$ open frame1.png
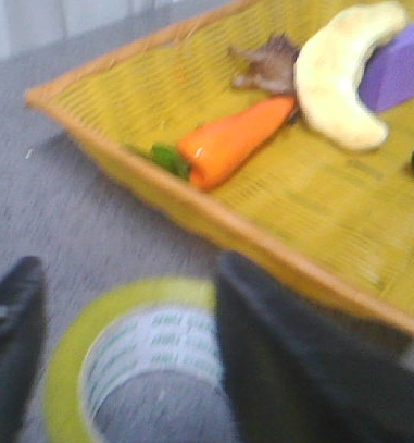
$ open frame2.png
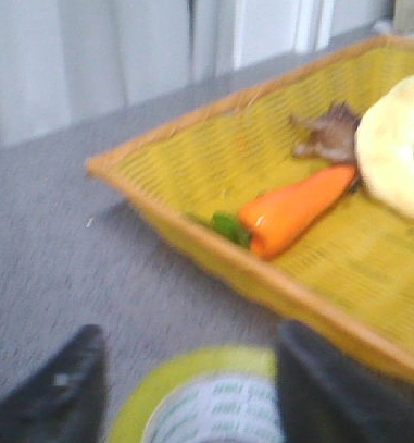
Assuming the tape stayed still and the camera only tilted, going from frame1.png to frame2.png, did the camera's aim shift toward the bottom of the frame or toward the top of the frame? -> toward the top of the frame
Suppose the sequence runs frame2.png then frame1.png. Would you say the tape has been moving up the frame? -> yes
